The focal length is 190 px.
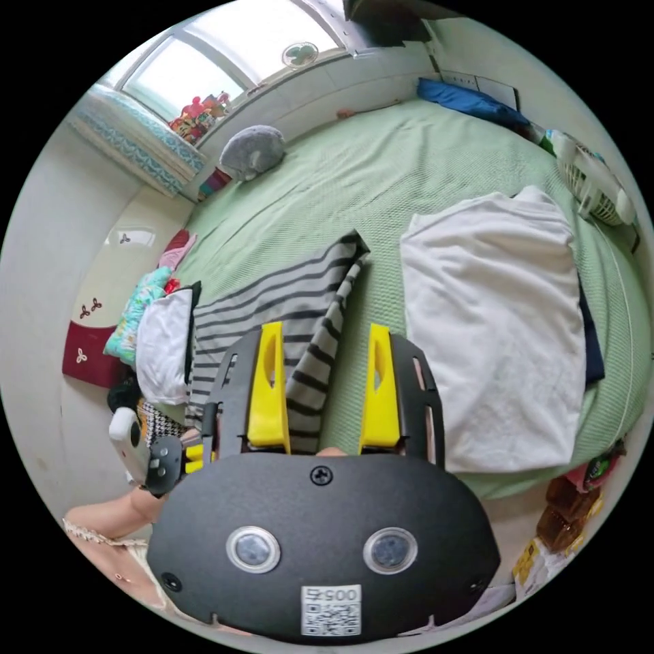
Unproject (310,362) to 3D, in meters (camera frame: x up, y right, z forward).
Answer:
(-0.042, -0.025, 0.258)

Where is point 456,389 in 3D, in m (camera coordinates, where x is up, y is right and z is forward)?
(-0.063, 0.140, 0.177)

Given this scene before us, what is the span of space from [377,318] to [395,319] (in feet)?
0.093

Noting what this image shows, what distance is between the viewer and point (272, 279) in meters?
0.373

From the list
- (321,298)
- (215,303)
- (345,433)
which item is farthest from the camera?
(215,303)

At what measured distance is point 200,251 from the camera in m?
0.861

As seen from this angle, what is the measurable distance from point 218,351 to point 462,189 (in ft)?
2.299

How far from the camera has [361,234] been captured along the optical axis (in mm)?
344

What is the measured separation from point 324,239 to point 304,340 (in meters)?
0.239

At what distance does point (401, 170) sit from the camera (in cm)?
35.6

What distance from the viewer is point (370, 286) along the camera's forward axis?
304 millimetres

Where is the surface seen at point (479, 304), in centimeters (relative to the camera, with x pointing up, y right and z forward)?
(3.2, 17.7, 18.2)

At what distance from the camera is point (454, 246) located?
0.204m

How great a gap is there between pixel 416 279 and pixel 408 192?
0.801ft

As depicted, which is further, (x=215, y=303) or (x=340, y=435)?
(x=215, y=303)

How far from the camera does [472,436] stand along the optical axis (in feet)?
0.528

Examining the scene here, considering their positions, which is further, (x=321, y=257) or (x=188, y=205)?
(x=188, y=205)

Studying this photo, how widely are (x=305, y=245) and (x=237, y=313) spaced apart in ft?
0.763

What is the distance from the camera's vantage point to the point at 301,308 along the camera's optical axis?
1.027 feet

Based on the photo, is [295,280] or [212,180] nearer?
[295,280]

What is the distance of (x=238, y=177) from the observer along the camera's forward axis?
89.9cm

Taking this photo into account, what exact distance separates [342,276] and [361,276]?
1.52 inches

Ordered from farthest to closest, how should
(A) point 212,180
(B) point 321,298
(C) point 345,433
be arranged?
(A) point 212,180 > (B) point 321,298 > (C) point 345,433
